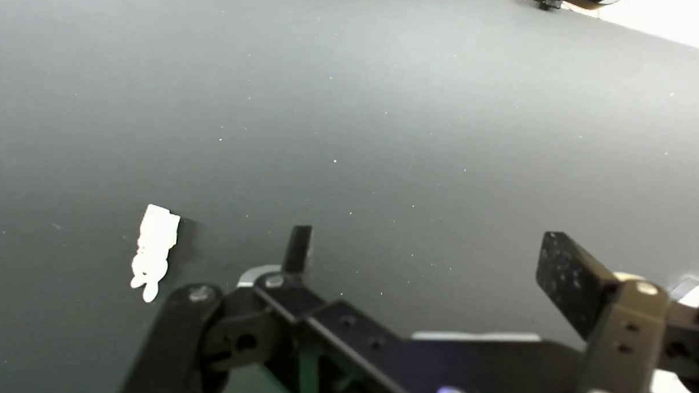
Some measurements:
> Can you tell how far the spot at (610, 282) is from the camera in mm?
125
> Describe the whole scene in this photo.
A dark gripper reaches in from the bottom edge over a plain, dark grey surface dotted with small pale specks. A small white figure-shaped object lies on the left, and the top right corner is very bright. A few other pale items are partly hidden behind the gripper.
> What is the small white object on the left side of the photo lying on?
It is lying on a dark grey surface.
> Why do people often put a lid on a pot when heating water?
A lid traps heat so the water boils faster.
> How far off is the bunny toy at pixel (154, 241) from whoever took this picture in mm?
436
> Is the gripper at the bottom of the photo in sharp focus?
No, the gripper parts look somewhat blurry.
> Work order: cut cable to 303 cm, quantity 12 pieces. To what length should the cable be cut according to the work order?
The cable should be cut to 303 cm.
